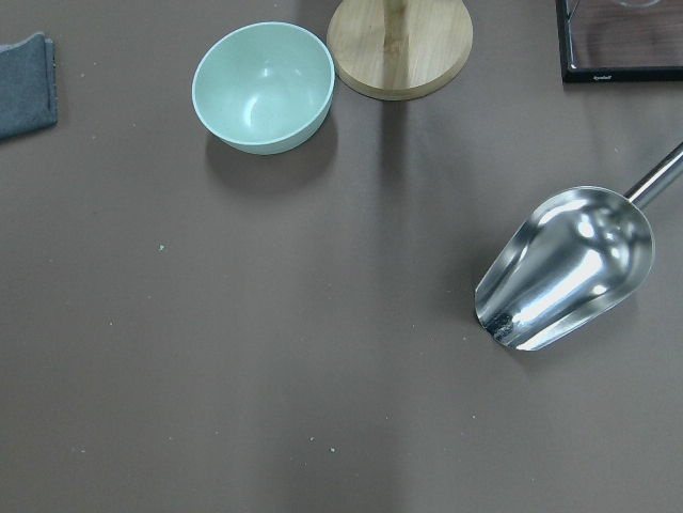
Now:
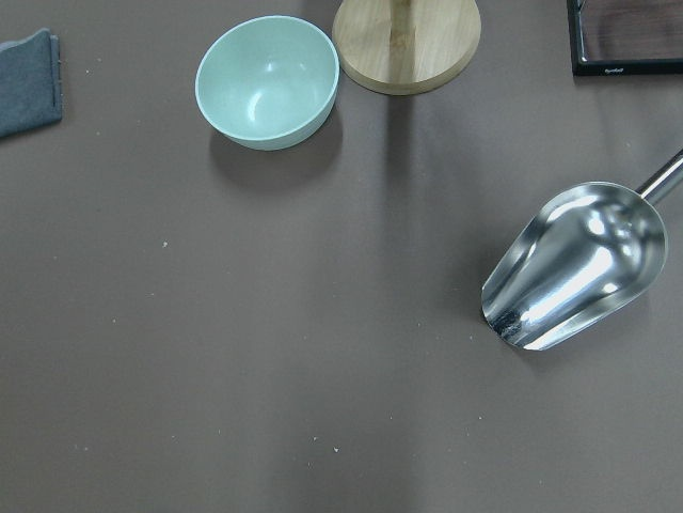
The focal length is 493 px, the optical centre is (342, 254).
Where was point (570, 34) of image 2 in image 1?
[559, 42]
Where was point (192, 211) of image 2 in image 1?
[189, 214]
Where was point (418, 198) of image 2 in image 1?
[412, 201]
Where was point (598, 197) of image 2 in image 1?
[587, 201]
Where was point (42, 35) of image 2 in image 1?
[36, 39]
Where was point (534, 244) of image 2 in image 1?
[525, 246]
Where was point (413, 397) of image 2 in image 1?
[408, 397]
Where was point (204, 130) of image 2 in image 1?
[200, 134]
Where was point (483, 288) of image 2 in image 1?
[477, 290]
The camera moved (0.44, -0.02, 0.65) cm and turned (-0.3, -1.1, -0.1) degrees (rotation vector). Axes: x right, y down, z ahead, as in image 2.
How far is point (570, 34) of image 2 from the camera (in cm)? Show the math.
In image 1: (559, 42)
Lens distortion: small
Corrected for the turn = (559, 42) rotated by (0.3, 1.1, 0.1) degrees = (571, 37)
Parallax in y = 37 - 34 = 3 px, too small to triangulate
Depth ≈ 47.8 cm
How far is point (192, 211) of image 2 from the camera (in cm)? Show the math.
In image 1: (189, 214)
Lens distortion: small
Corrected for the turn = (189, 214) rotated by (0.3, 1.1, 0.1) degrees = (199, 211)
Parallax in x = 199 - 192 = 7 px, too small to triangulate
Depth ≈ 48.2 cm
